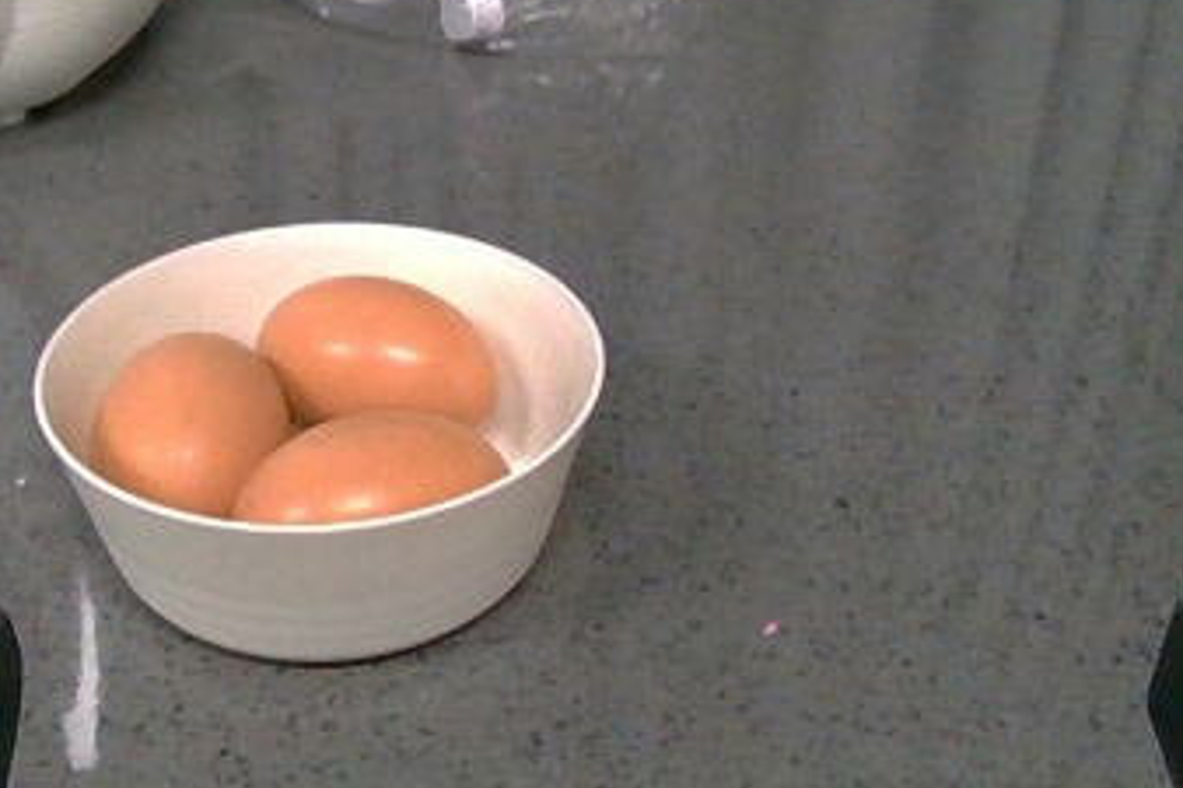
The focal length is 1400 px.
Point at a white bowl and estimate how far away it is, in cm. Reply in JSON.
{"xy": [355, 590], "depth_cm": 25.7}
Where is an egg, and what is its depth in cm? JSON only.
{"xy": [355, 344], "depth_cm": 31.2}
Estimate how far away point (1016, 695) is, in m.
0.271
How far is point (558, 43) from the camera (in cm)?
59.1
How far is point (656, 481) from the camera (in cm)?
33.2
